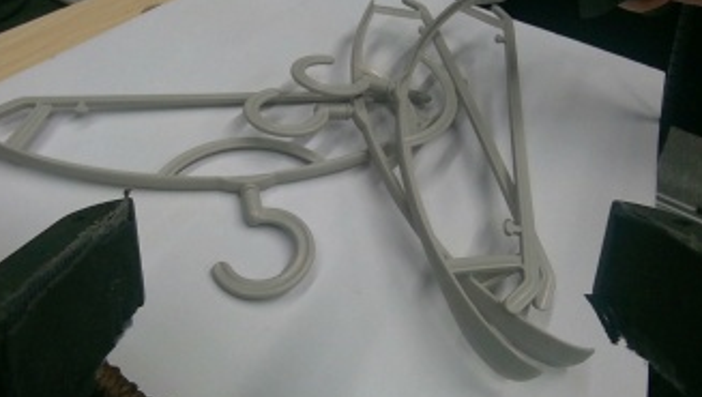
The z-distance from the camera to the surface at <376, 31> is 52.0 cm.
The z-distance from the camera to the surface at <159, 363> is 24.1 cm.
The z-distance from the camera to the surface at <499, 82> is 48.5 cm.
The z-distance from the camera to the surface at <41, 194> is 29.7 cm.
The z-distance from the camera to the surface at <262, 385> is 24.4 cm.
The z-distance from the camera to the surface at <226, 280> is 27.7 cm.
